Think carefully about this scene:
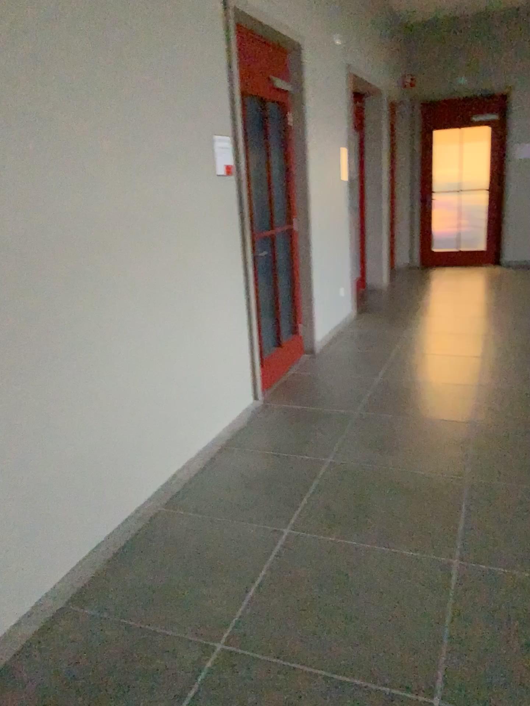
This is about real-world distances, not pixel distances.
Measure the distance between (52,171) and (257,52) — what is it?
2362 mm

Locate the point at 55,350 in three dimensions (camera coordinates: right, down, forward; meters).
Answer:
(-0.76, 0.02, 2.13)

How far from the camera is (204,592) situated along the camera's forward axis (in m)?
2.17

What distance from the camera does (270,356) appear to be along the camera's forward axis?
14.3 ft

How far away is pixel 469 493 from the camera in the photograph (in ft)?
8.95

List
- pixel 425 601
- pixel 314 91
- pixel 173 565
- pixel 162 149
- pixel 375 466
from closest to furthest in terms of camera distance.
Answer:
pixel 425 601 < pixel 173 565 < pixel 162 149 < pixel 375 466 < pixel 314 91

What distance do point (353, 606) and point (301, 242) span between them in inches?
127

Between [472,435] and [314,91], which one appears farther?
[314,91]

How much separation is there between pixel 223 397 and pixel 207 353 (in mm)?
364

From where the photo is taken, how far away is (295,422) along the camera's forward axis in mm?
3643

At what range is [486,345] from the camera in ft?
16.3

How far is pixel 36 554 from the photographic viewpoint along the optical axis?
2.08 m

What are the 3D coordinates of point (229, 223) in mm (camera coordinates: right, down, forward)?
(-205, -721, 3463)

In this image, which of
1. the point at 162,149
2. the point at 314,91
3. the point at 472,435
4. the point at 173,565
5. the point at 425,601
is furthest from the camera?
the point at 314,91

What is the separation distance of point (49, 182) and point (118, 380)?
865mm

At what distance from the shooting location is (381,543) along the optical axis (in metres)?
2.39

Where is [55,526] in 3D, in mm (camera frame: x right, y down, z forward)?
(-772, 672, 2166)

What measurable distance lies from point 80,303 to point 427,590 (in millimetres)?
1671

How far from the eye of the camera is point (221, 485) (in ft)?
9.62

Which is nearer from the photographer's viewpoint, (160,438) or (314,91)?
(160,438)

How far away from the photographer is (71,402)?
223 centimetres

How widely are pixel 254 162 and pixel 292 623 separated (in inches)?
117

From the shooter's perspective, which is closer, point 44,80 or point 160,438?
point 44,80
